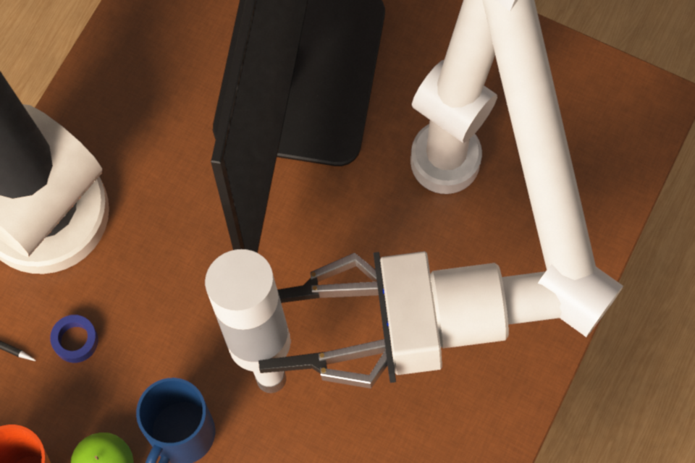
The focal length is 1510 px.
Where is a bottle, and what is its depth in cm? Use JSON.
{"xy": [249, 312], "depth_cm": 131.8}
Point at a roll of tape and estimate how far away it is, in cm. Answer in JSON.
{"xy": [69, 324], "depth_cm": 162.6}
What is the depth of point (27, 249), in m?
1.553
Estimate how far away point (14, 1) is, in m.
2.631
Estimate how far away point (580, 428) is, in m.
2.385
